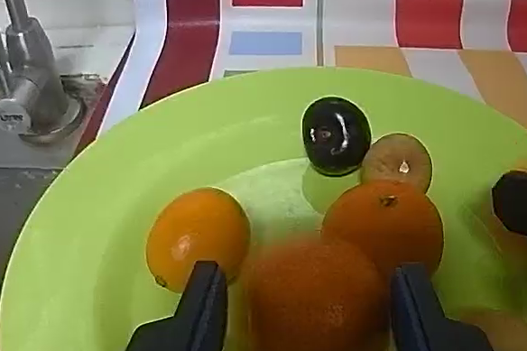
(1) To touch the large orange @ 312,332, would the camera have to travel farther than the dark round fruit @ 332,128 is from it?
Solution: No
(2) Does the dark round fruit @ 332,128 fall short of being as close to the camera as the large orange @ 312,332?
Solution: Yes
